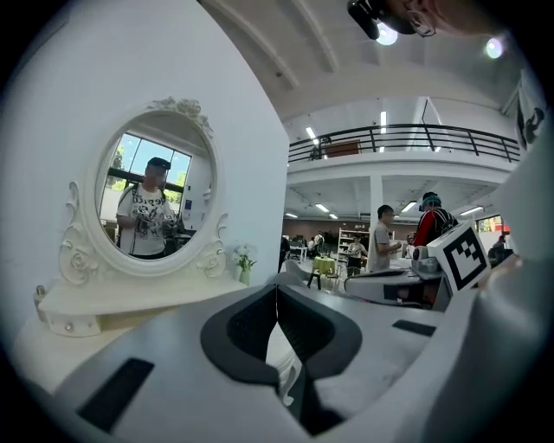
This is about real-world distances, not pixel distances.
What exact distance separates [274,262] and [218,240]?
58.2 cm

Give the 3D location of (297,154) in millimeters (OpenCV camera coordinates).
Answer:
(559, -1825, 3317)

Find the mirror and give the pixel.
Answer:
(152, 208)

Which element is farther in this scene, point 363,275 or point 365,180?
point 365,180

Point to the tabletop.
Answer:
(120, 303)

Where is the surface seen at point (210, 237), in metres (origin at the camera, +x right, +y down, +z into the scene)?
(-0.289, 0.071, 0.536)

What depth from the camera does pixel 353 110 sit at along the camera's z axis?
297.6 cm

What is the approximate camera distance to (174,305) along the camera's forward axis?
1.022 feet

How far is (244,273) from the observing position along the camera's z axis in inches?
25.76

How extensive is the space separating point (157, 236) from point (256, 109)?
971 millimetres

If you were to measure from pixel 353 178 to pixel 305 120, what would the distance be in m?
2.836

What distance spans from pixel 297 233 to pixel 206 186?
505.3 cm

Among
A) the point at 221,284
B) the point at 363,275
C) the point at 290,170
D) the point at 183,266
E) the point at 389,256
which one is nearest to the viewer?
the point at 363,275

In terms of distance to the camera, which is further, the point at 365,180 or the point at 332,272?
the point at 332,272

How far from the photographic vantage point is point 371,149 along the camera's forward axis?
2387 mm

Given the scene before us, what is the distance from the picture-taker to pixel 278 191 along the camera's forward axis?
1.043 m

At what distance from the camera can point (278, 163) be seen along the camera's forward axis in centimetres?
102.7

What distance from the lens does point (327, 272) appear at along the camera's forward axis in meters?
3.570

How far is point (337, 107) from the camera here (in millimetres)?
3072
